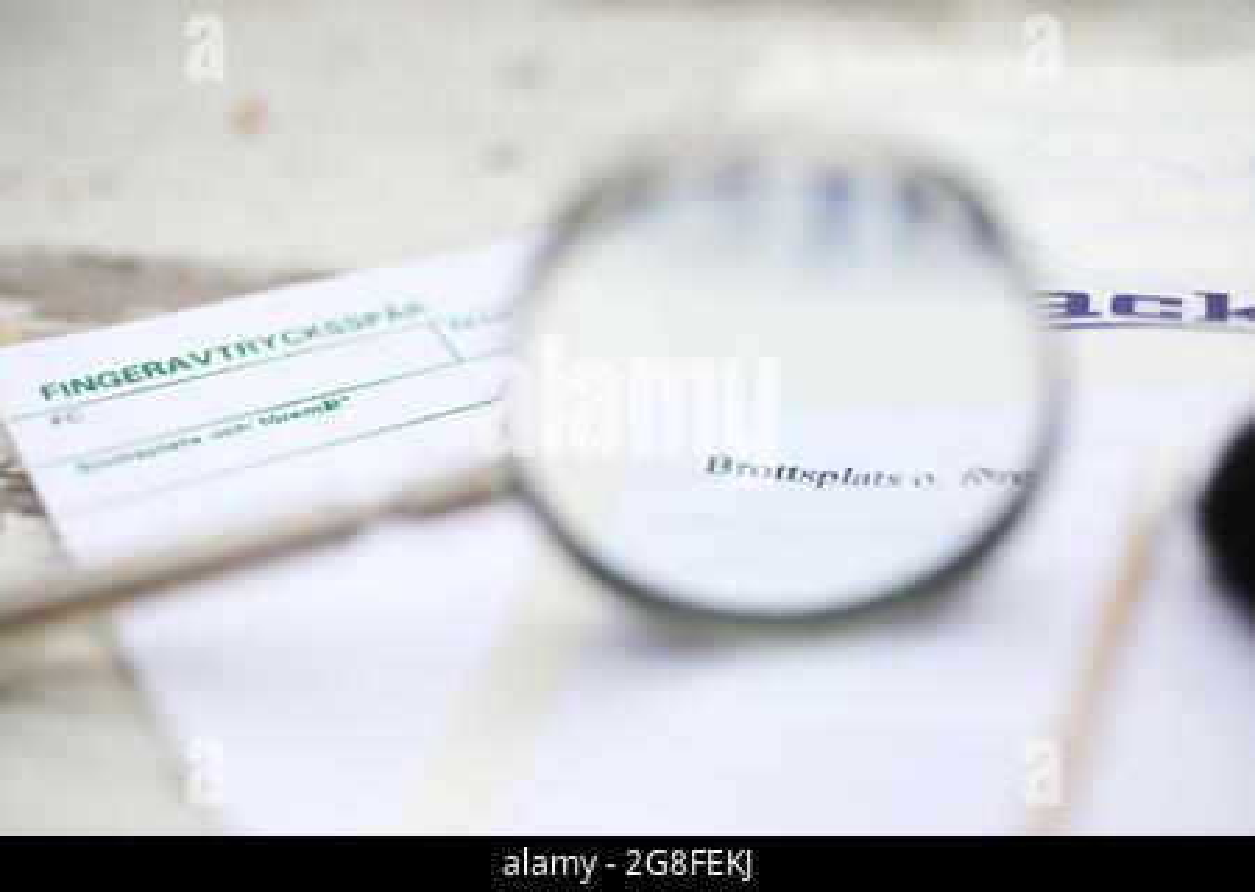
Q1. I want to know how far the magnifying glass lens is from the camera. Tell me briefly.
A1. Close to 364 mm.

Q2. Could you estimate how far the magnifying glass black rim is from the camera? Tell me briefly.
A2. Around 323 mm.

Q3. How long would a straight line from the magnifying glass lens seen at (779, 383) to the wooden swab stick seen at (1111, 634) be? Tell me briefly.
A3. approx 68 mm

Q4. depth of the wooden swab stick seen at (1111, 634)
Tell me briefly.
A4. Close to 326 mm.

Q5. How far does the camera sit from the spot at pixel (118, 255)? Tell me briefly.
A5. It's 435 mm away.

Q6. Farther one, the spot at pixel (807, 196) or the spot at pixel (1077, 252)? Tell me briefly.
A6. The spot at pixel (1077, 252) is the farther one.

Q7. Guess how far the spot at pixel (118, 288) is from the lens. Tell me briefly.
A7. 423 mm or so.

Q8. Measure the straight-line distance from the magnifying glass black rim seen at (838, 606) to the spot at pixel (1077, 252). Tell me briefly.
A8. Close to 127 mm.

